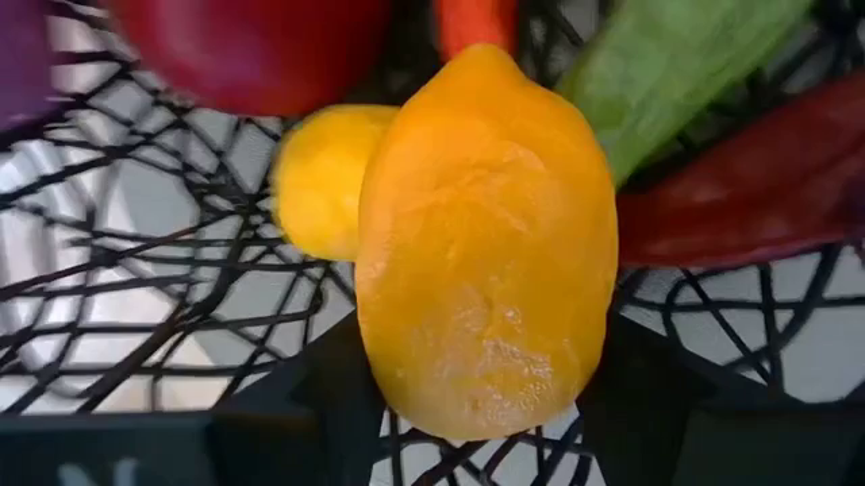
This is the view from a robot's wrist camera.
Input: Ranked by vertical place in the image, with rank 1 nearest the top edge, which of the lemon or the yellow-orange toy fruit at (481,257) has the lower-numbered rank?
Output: the lemon
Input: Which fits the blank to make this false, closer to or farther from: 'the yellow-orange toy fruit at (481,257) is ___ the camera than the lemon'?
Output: farther from
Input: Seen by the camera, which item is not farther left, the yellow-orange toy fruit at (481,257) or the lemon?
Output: the yellow-orange toy fruit
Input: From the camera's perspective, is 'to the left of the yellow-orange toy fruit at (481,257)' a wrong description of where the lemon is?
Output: no
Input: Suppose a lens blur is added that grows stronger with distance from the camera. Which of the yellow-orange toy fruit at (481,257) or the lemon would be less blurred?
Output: the yellow-orange toy fruit
